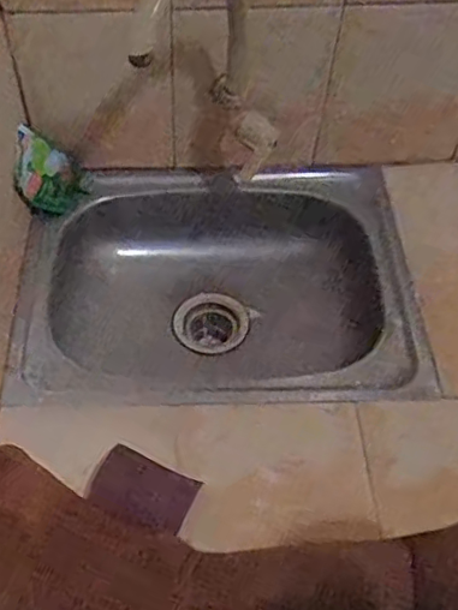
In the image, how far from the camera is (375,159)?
0.997 metres

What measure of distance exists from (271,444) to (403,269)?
285 mm

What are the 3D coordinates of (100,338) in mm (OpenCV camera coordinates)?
(-169, 44, 875)

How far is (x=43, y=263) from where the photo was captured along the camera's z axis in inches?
35.07

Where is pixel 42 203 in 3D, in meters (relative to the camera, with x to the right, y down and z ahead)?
(-0.254, -0.137, 0.911)

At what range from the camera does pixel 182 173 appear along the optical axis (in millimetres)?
982

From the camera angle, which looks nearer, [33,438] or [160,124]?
[33,438]

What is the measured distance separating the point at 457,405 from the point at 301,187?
38.1 cm

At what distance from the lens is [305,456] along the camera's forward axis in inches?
28.34

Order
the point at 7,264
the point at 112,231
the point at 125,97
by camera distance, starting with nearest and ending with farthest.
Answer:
the point at 7,264, the point at 125,97, the point at 112,231

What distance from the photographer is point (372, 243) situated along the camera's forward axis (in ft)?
2.915

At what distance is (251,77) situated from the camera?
34.58 inches

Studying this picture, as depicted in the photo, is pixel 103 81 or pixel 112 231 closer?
pixel 103 81

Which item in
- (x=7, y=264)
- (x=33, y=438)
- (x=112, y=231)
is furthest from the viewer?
(x=112, y=231)

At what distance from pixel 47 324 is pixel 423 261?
1.569ft

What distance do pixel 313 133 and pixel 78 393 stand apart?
1.591 ft

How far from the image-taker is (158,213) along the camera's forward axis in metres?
1.008

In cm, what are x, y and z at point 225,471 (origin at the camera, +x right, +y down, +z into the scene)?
(-0.4, 17.6, 70.3)

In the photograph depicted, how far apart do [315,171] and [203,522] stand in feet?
1.792

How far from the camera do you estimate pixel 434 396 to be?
2.521ft

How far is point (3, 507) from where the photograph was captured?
0.224 meters

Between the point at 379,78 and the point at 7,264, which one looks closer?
the point at 7,264

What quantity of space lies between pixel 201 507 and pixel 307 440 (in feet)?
0.453
